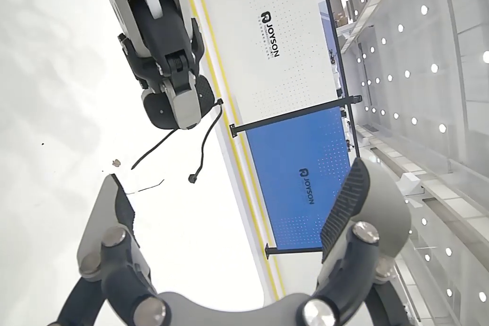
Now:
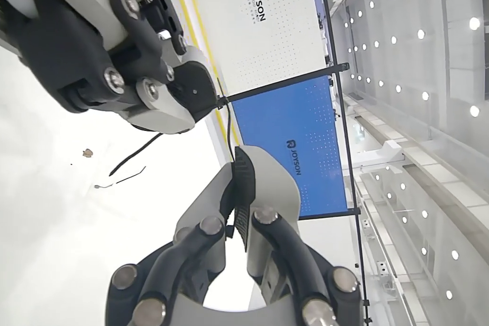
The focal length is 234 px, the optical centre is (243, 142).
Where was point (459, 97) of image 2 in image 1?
[477, 129]
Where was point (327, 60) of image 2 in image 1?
[339, 93]
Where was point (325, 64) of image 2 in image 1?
[337, 96]
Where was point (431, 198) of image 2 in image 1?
[455, 234]
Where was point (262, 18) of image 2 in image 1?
[275, 54]
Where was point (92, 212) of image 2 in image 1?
hidden
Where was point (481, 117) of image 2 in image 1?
out of view
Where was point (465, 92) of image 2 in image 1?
[483, 124]
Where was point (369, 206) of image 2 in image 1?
hidden
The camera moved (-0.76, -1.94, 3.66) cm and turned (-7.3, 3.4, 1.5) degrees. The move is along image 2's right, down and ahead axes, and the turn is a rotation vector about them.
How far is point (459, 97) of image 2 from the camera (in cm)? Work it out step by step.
Same point in image 1: (477, 129)
Lens distortion: too large to triangulate
Depth ≈ 379.2 cm
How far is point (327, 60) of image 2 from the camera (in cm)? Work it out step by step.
Same point in image 1: (339, 93)
Lens distortion: small
Corrected for the turn = (339, 93) rotated by (7.3, -3.4, -1.5) degrees = (325, 60)
Disparity in x = 325 - 327 = -2 px, too small to triangulate
Depth ≈ 157.4 cm
